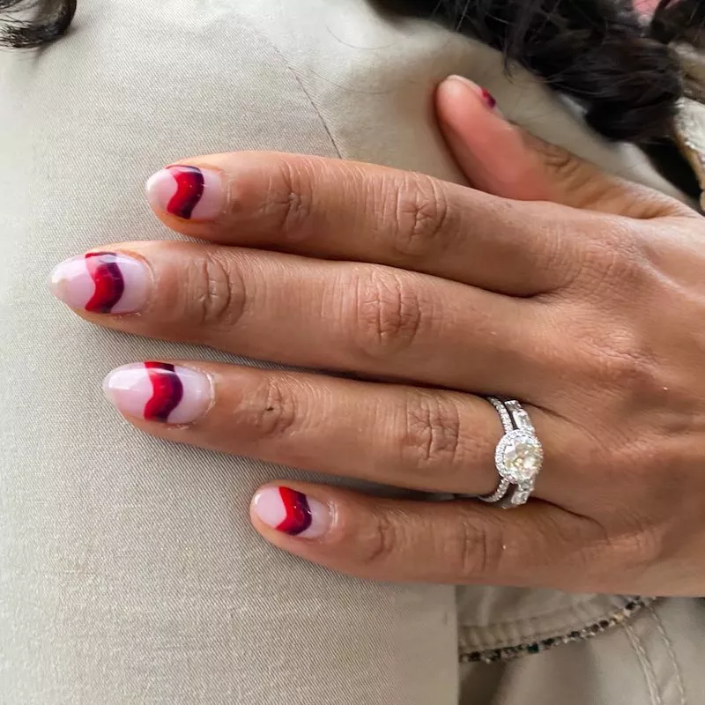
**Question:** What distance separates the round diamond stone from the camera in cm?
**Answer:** ~19.5 cm

